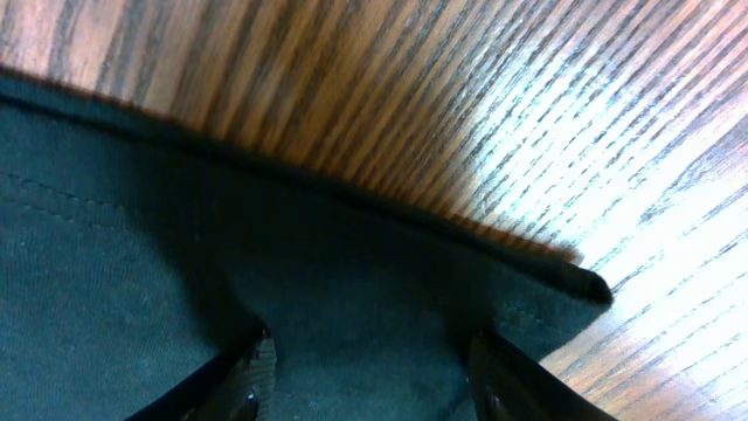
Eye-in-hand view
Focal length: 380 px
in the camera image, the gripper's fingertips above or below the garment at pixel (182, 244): below
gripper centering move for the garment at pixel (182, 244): left by 3.7cm and up by 3.3cm
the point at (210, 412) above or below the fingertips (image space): below
